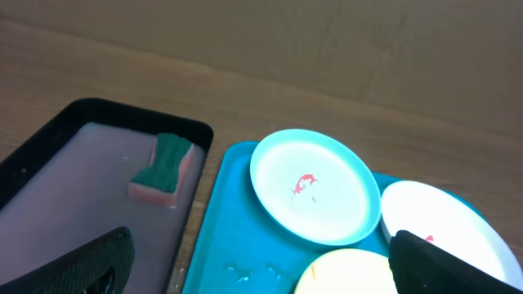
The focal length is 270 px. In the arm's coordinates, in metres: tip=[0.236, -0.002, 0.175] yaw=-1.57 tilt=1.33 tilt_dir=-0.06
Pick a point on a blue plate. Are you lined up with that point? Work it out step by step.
Blue plate: at (315, 187)
Where the gripper would land if lowered straight down: below the image
Gap right in the image ≈ 0.123 m
Gap up in the image ≈ 0.202 m
Image right, in the arm's axes = (cos(yaw), sin(yaw)) = (cos(-1.57), sin(-1.57)) = (0.001, -1.000)
Image up, in the arm's axes = (-sin(yaw), cos(yaw)) = (1.000, 0.001)
Move = gap right · image right + gap up · image up = 0.123 · (0.001, -1.000) + 0.202 · (1.000, 0.001) = (0.202, -0.123) m
New position = tip + move = (0.236, -0.002) + (0.202, -0.123) = (0.438, -0.125) m
Length of the move = √(0.202² + (-0.123)²) = 0.237 m
Lined up (within 0.02 m)? 0.237 ≥ 0.02, so no
